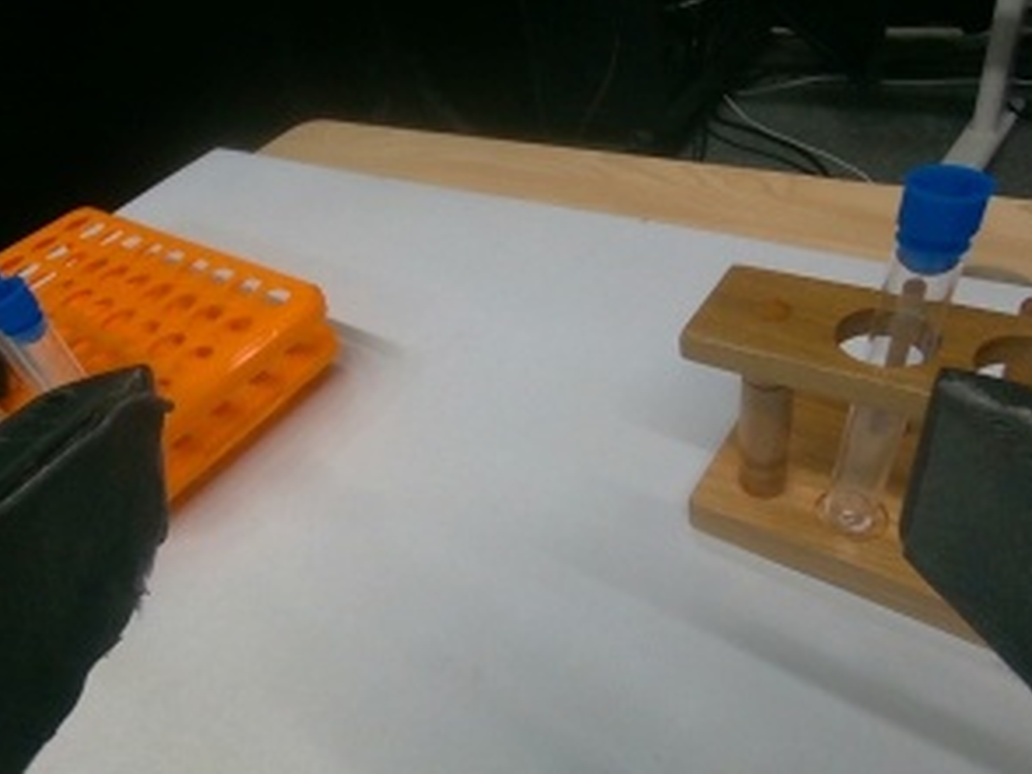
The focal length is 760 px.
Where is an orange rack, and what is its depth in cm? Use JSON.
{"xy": [159, 302], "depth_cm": 36.1}
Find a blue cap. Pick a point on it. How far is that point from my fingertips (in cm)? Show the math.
Where the fingertips would meet: pixel (513, 397), depth ≈ 11.2 cm
Blue cap: pixel (946, 187), depth ≈ 15.6 cm
Ahead = object depth - fingertip depth = 15.6 - 11.2 = 4.4 cm
Right of the fingertips ≈ 9.3 cm
Down from the fingertips ≈ -4.1 cm
Straight-line distance = √(ahead² + right² + down²) = √(4.4² + 9.3² + (-4.1)²) = 11.1 cm
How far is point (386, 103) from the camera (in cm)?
167.0
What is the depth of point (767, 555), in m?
0.237
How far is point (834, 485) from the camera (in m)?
0.221
